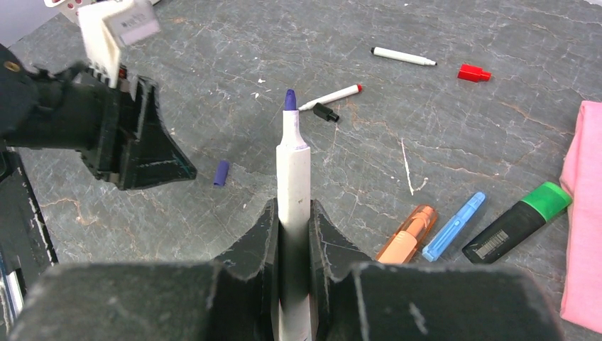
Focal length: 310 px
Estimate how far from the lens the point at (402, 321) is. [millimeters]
31

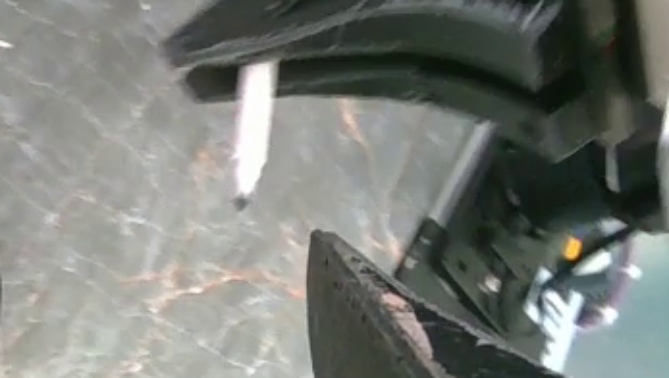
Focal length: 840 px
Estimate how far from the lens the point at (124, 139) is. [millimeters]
366

